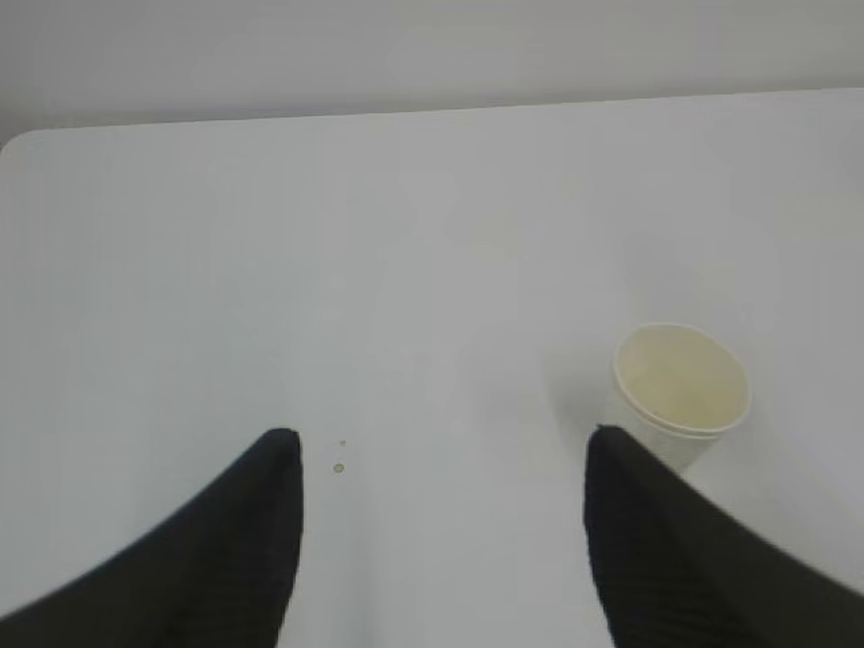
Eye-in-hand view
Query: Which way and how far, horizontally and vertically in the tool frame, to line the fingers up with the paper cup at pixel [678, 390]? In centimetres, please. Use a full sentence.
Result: It's 14.5 centimeters right and 12.1 centimeters down in the gripper's frame.
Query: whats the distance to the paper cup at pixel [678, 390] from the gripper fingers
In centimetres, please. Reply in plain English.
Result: Straight-line range from the fingertips to the paper cup at pixel [678, 390]: 31.8 centimeters.
